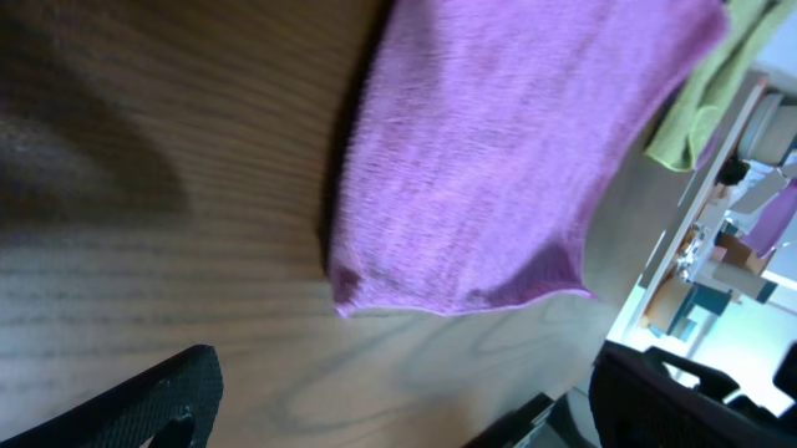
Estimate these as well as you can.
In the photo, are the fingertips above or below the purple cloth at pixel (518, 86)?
below
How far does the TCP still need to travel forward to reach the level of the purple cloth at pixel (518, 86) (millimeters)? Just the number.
155
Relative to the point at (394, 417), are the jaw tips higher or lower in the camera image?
higher
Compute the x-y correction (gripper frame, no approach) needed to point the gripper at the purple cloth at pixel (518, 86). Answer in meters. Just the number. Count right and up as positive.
0.063, 0.044
